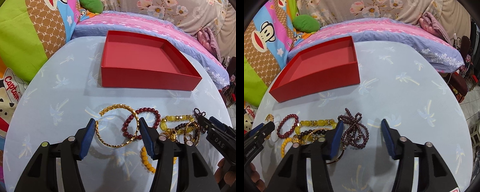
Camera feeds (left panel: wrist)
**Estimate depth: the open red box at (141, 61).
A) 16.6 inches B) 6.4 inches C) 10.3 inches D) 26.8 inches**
C

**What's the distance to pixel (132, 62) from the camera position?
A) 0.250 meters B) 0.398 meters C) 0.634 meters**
A

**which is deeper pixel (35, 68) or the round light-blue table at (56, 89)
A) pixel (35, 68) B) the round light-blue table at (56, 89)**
A

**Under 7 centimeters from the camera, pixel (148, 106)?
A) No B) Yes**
A

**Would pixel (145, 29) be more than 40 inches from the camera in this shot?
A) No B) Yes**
A

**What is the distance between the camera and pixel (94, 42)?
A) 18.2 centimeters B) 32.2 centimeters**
B

